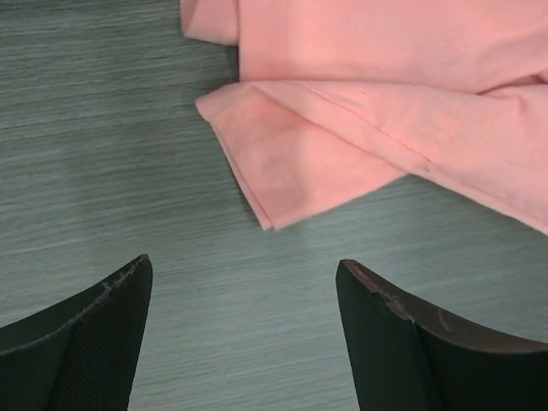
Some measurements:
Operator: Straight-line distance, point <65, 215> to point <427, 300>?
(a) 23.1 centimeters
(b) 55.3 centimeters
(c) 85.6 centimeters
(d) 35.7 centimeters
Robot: (a)
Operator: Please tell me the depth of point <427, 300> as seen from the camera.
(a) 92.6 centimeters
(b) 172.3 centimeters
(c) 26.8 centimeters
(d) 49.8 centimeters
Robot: (c)
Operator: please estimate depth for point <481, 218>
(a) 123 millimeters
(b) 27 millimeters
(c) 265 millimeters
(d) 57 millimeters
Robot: (c)
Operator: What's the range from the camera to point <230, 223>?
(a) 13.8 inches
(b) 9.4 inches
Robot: (b)
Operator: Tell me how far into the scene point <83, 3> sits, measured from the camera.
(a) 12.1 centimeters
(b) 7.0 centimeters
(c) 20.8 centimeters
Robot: (c)
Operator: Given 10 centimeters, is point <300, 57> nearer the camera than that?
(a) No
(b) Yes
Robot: (a)
